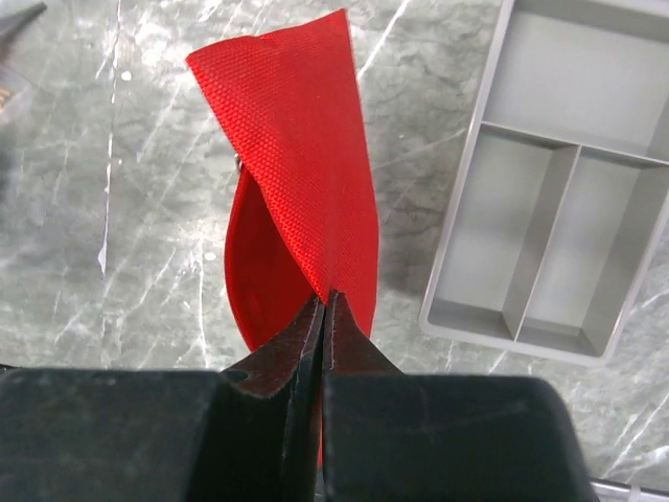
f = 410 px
[INFO] deeper of the spot at pixel (541, 126) and the spot at pixel (175, 321): The spot at pixel (175, 321)
[INFO] spatial distance the spot at pixel (256, 77) to the spot at pixel (400, 166): 20 cm
[INFO] the spot at pixel (256, 77) depth from viewpoint: 11 cm
[INFO] the spot at pixel (400, 166) depth (from camera): 30 cm
[INFO] the spot at pixel (560, 334) depth: 33 cm
[INFO] the spot at pixel (399, 223) range from camera: 31 cm
[INFO] spatial distance the spot at pixel (206, 246) to the spot at pixel (175, 321): 7 cm
[INFO] Euclidean distance the spot at pixel (541, 126) to the spot at pixel (560, 334): 16 cm
